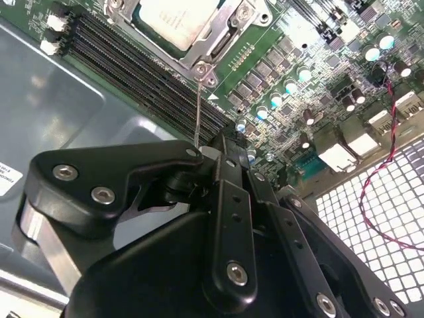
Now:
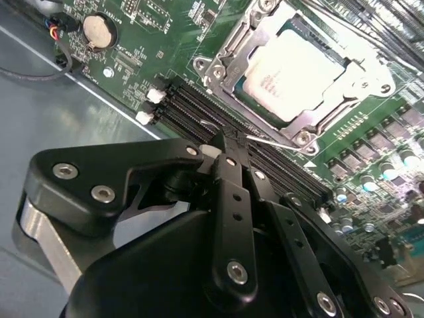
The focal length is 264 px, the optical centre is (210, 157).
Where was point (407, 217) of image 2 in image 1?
[298, 145]
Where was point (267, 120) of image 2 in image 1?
[167, 51]
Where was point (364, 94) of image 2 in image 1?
[246, 23]
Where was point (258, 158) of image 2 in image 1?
[167, 92]
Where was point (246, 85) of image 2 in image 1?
[142, 13]
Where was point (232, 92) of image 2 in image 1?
[131, 21]
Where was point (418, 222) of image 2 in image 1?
[303, 146]
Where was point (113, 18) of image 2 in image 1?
out of view
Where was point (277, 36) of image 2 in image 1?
out of view
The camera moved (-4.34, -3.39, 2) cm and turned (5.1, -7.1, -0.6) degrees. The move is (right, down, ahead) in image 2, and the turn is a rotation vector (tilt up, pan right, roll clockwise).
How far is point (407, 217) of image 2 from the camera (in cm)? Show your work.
Match in image 1: (298, 145)
Lens distortion: small
With the camera's turn undone = (298, 145) rotated by (-5.1, 7.1, 0.6) degrees = (336, 170)
Disparity in x = 336 - 407 = -71 px
Pixels from centre = 336 - 210 = 126 px
Depth = (focal length * move right - pixels from centre * move ahead) / disparity = (264 * (-4.34) - 126 * 2) / (-71) = (-1145.76 - 252) / (-71) = -1397.76 / (-71) = 19.7 cm
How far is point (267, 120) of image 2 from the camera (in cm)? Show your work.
Match in image 1: (167, 51)
Lens distortion: small
With the camera's turn undone = (167, 51) rotated by (-5.1, 7.1, 0.6) degrees = (202, 78)
Disparity in x = 202 - 267 = -65 px
Pixels from centre = 202 - 210 = -8 px
Depth = (focal length * move right - pixels from centre * move ahead) / disparity = (264 * (-4.34) - (-8) * 2) / (-65) = (-1145.76 - (-16)) / (-65) = -1129.76 / (-65) = 17.4 cm
